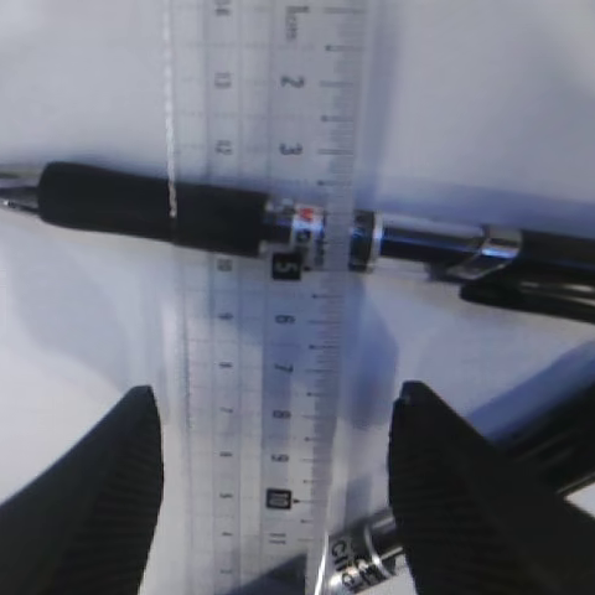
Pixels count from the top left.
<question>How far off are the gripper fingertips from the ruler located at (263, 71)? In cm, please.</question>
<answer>6.2</answer>
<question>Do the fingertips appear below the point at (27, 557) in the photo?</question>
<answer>no</answer>
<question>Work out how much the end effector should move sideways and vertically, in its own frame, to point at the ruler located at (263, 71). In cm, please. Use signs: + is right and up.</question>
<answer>(-0.1, 6.2)</answer>
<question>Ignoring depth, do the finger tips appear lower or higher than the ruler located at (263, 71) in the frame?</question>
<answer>lower</answer>
